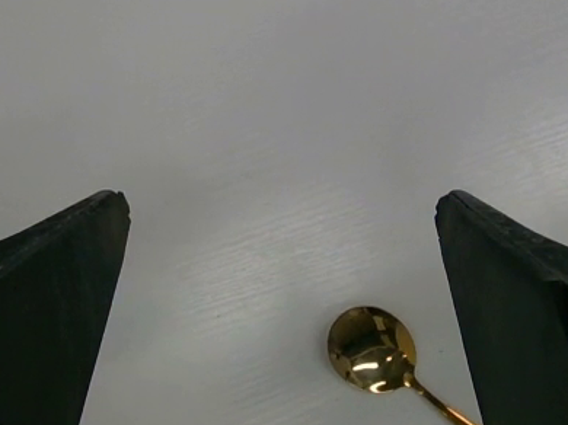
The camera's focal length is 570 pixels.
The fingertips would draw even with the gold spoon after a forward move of 0.4 inches.
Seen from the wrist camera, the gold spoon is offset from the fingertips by 1.5 inches right.
